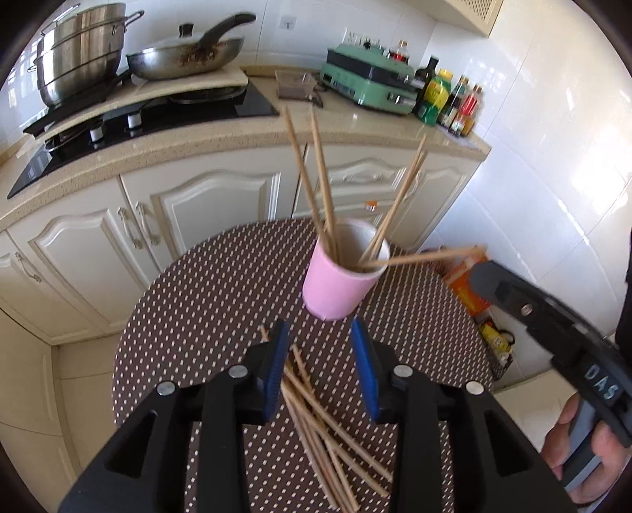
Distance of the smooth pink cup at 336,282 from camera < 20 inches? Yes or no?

Yes

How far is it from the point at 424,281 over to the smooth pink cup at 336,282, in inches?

8.9 inches

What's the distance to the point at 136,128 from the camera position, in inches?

13.9 inches

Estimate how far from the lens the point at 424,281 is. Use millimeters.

401 millimeters

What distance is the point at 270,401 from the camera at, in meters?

0.070 meters

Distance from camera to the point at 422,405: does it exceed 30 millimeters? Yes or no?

Yes

